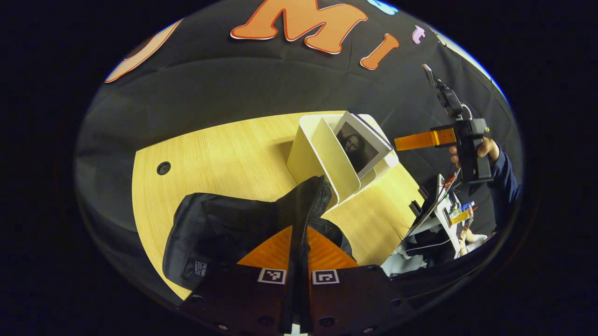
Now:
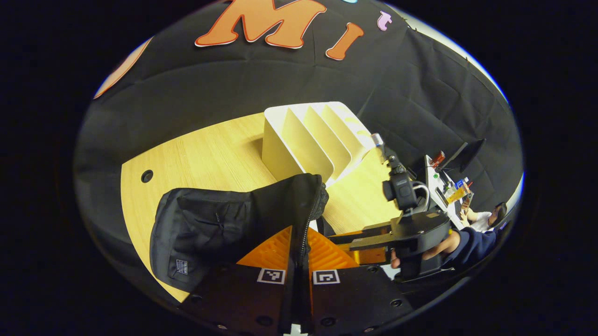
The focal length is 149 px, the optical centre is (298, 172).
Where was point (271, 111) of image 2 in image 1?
[305, 119]
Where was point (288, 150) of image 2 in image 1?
[320, 163]
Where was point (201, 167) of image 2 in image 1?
[223, 166]
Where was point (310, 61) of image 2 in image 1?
[344, 68]
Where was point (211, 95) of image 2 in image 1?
[241, 92]
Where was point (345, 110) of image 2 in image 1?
[374, 124]
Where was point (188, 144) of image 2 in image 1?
[211, 140]
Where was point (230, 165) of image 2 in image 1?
[254, 167]
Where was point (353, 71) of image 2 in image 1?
[383, 82]
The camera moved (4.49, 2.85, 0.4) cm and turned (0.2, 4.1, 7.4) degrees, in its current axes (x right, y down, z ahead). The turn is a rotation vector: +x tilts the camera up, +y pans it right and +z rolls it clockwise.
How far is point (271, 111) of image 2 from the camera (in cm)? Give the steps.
In image 1: (305, 119)
Lens distortion: too large to triangulate
Estimated depth ~ 36.9 cm
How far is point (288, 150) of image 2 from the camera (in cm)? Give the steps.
In image 1: (320, 163)
Lens distortion: small
Without the rotation = (320, 163) rotated by (-0.2, -4.1, -7.4) degrees = (308, 162)
Parallax in x = 308 - 288 = 20 px
Pixels from centre = 308 - 298 = 10 px
Depth = (focal length * move right - pixels from centre * move ahead) / parallax = (149 * 4.49 - 10 * 0.4) / 20 = (669.01 - 4) / 20 = 665.01 / 20 = 33.3 cm
